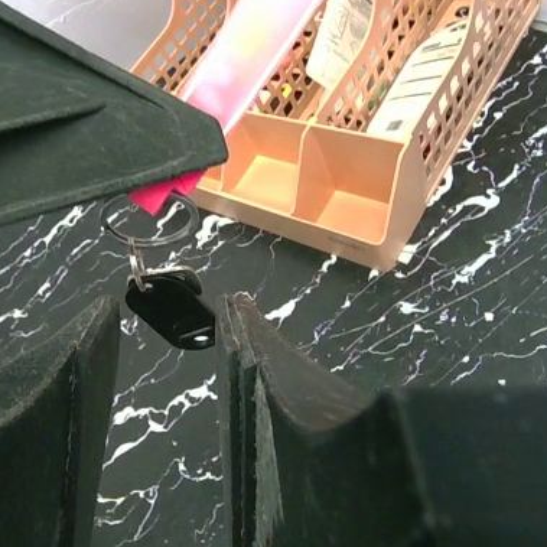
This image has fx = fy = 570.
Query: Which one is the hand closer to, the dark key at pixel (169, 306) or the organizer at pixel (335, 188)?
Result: the dark key
